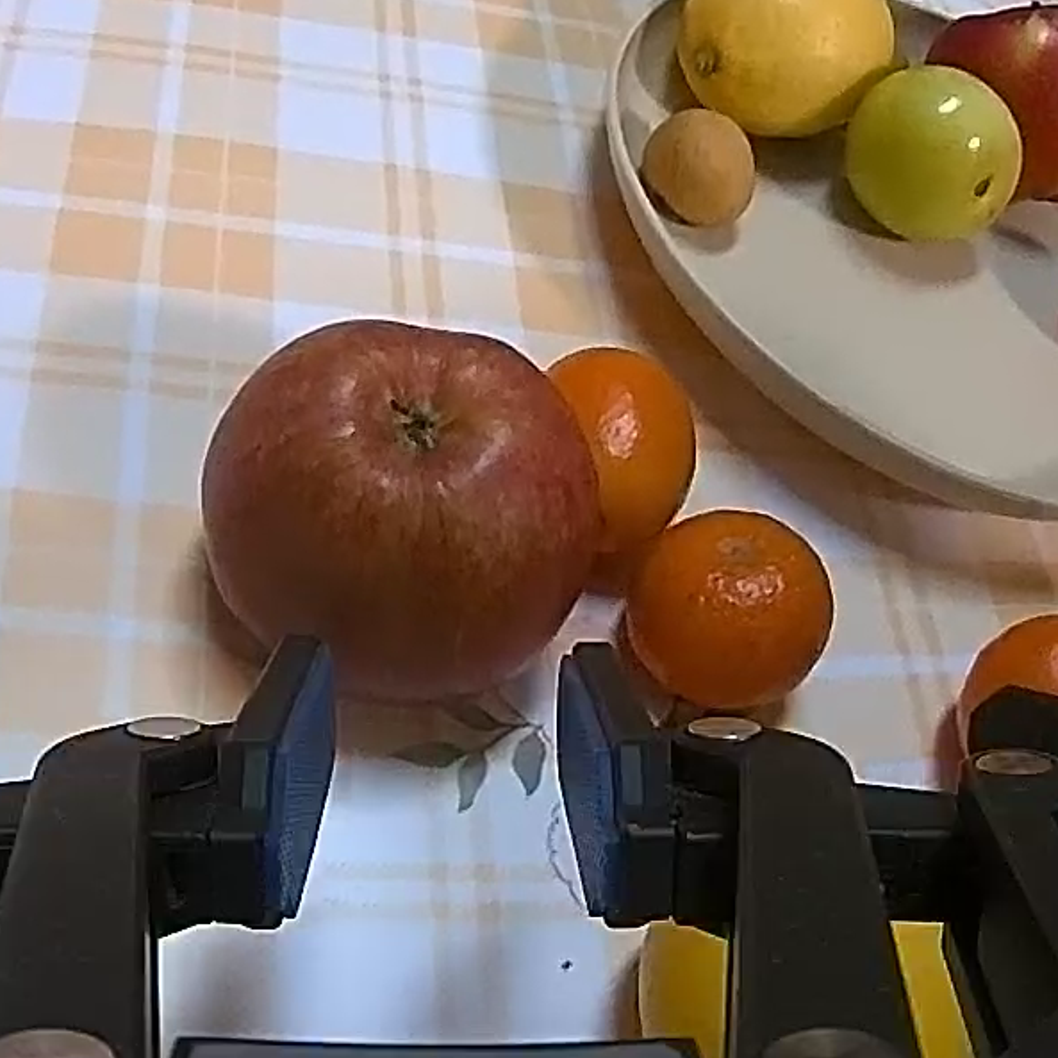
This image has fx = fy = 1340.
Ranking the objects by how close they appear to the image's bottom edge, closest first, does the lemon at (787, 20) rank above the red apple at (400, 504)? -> no
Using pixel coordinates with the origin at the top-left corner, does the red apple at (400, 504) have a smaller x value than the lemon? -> yes
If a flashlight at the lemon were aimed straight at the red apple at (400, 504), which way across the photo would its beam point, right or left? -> left
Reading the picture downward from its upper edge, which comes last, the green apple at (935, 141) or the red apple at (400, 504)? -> the red apple
